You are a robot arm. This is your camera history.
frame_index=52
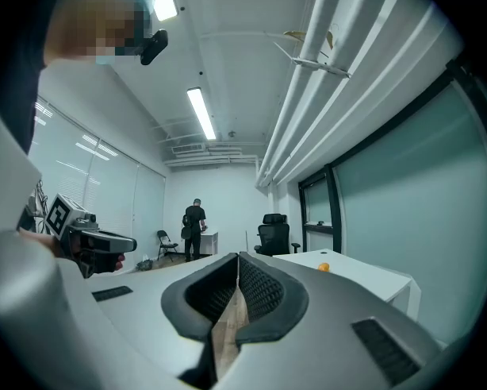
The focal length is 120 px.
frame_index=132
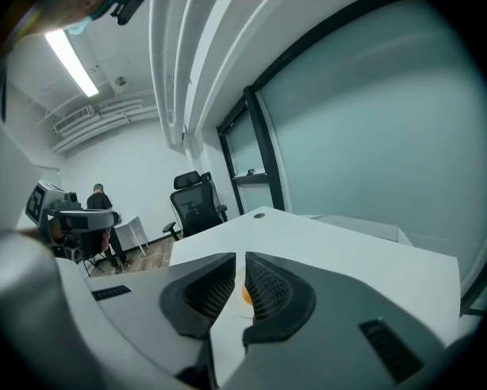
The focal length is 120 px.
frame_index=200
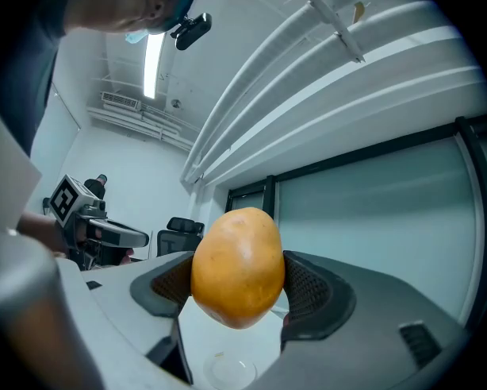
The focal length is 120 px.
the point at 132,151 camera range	2.00 m
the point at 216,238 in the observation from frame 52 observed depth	3.25 m
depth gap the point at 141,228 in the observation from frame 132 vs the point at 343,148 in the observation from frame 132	1.54 m
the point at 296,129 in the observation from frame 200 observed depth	0.83 m
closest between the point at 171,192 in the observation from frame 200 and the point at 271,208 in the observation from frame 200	the point at 271,208 in the observation from frame 200
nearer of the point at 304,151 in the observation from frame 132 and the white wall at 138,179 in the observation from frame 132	the point at 304,151 in the observation from frame 132
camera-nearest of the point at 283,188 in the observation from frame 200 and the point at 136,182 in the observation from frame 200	the point at 283,188 in the observation from frame 200
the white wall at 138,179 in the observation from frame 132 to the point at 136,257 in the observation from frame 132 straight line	1.65 m
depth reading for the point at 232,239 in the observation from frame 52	3.27 m
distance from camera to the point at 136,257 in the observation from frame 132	1.78 m
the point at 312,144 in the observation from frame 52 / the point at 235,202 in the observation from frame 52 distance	2.55 m
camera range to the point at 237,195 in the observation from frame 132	2.02 m
